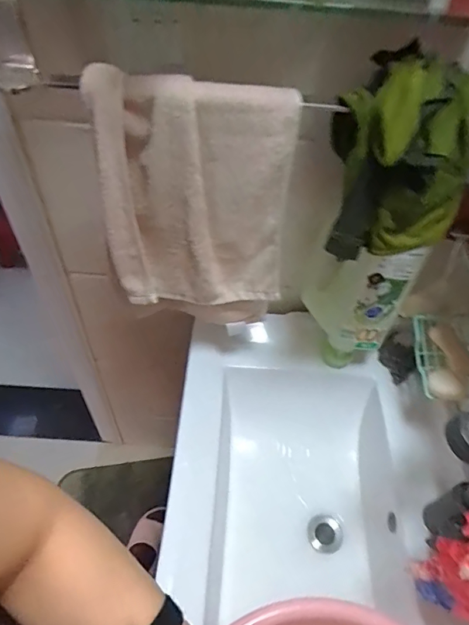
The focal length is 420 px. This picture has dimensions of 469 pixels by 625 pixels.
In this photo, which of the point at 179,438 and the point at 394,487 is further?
the point at 394,487

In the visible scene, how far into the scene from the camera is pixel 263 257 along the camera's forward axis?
0.57m

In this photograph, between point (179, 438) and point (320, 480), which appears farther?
point (320, 480)

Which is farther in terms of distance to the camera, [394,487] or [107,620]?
[394,487]

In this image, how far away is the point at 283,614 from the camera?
0.45 metres

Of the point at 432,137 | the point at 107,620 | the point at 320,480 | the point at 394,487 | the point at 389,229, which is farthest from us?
the point at 320,480

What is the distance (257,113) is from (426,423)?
57.1 centimetres

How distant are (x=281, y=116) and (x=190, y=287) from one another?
267 mm

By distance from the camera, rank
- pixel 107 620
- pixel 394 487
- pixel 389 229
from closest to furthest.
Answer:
1. pixel 107 620
2. pixel 389 229
3. pixel 394 487

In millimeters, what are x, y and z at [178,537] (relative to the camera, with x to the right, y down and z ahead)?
(-80, 323, 608)

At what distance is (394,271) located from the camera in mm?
633

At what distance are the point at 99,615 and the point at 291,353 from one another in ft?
1.88

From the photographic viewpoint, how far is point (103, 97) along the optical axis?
384mm

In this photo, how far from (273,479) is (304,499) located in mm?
67

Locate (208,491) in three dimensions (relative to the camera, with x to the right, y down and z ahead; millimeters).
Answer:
(-39, 270, 638)

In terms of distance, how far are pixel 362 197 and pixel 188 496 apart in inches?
19.06

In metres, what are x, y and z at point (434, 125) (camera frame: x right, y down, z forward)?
(0.182, -0.170, 0.383)

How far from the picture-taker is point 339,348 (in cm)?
74.4

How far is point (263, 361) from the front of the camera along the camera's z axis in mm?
814

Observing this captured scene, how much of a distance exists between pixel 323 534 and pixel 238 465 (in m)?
0.20

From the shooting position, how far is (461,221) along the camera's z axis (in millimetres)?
583

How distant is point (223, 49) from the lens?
22.19 inches

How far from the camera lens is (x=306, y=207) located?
2.152 ft
